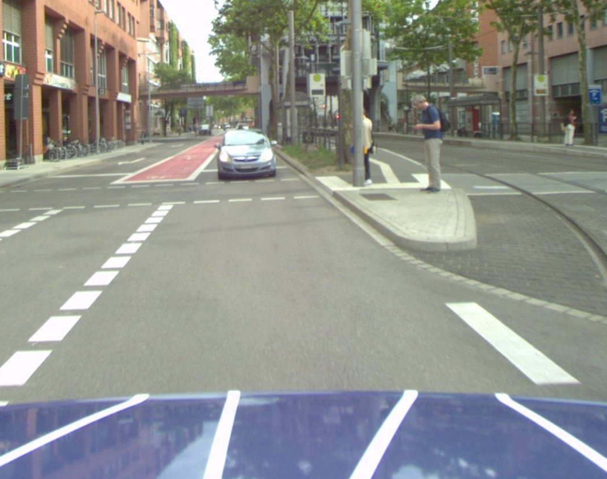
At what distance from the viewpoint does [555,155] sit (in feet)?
74.0

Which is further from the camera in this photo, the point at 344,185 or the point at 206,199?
the point at 344,185

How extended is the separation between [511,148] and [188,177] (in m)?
16.2

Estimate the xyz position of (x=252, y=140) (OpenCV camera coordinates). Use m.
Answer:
(-1.76, -3.21, 16.74)

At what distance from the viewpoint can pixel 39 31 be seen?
2074 cm

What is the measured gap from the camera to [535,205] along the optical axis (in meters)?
11.0

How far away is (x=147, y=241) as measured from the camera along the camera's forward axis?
7814 millimetres

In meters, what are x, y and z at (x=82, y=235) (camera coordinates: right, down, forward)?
(-3.71, -0.04, 8.41)

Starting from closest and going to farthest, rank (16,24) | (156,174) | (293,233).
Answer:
(293,233) < (156,174) < (16,24)

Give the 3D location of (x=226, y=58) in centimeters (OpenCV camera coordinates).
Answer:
(-1145, -2588, 7141)

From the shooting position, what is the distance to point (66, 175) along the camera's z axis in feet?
61.5

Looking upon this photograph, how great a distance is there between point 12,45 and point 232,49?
51408mm

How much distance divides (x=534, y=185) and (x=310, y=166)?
713 cm

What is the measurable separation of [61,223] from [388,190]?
733 centimetres

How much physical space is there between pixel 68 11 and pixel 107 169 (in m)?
10.3

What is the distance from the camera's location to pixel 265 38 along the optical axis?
1699 inches

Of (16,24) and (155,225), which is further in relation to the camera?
(16,24)

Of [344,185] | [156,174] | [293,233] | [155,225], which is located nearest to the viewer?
[293,233]

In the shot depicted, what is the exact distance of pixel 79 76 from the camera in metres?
28.0

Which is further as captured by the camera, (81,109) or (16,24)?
(81,109)

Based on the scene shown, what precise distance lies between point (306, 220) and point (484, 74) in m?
62.3

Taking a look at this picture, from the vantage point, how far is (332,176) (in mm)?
15673

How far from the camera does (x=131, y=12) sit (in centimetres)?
3925
